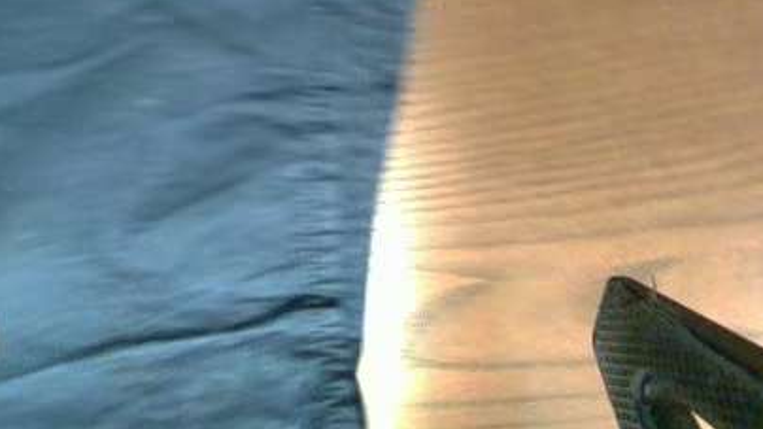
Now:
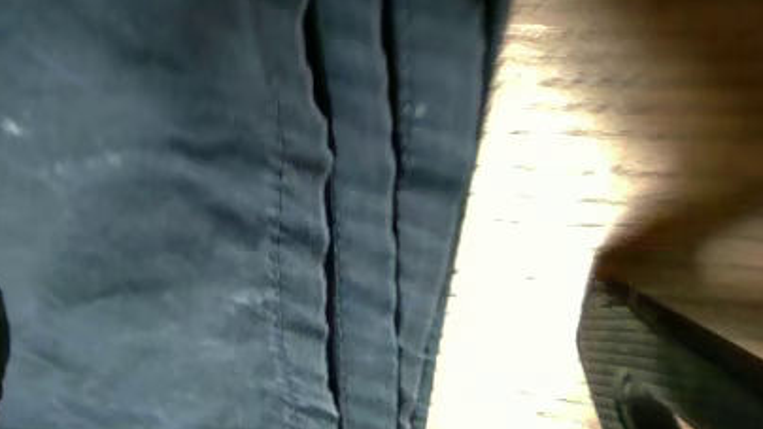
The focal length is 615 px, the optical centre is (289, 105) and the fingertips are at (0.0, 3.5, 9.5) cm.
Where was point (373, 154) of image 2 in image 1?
[371, 78]
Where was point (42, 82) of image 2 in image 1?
[170, 70]
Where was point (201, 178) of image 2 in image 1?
[266, 111]
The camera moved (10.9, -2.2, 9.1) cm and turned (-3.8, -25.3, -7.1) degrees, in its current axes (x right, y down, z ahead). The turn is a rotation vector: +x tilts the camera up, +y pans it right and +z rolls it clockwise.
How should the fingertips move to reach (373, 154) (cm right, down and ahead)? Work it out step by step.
Match in image 1: (371, 78)
Lens distortion: small
Without the rotation = (371, 78) rotated by (3.8, 25.3, 7.1) degrees = (694, 59)
Disparity in x = 694 - 373 = 321 px
Pixels from centre = 694 - 289 = 405 px
Depth = (focal length * move right - pixels from centre * move ahead) / disparity = (615 * 10.9 - 405 * 9.1) / 321 = (6703.5 - 3685.5) / 321 = 3018 / 321 = 9.4 cm
Right of the camera = (x - centre x) * depth / focal length = (373 - 289) * 9.4 / 615 = 1.3 cm
Down from the camera = (y - centre y) * depth / focal length = (154 - 105) * 9.4 / 615 = 0.7 cm
Offset = (right, down, depth) - fingertips = (1.3, 0.7, 9.4) - (0.0, 3.5, 9.5) = (1.3, -2.8, -0.1) cm
Is that point where the fingertips would close? no
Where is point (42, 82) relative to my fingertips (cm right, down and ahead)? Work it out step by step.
Match in image 1: (170, 70)
Lens distortion: small
Without the rotation = (170, 70) rotated by (3.8, 25.3, 7.1) degrees = (454, 30)
Disparity in x = 454 - 42 = 412 px
Pixels from centre = 454 - 289 = 165 px
Depth = (focal length * move right - pixels from centre * move ahead) / disparity = (615 * 10.9 - 165 * 9.1) / 412 = (6703.5 - 1501.5) / 412 = 5202 / 412 = 12.6 cm
Right of the camera = (x - centre x) * depth / focal length = (42 - 289) * 12.6 / 615 = -5.1 cm
Down from the camera = (y - centre y) * depth / focal length = (82 - 105) * 12.6 / 615 = -0.5 cm
Offset = (right, down, depth) - fingertips = (-5.1, -0.5, 12.6) - (0.0, 3.5, 9.5) = (-5.1, -4.0, 3.1) cm
Is that point where the fingertips would close? no
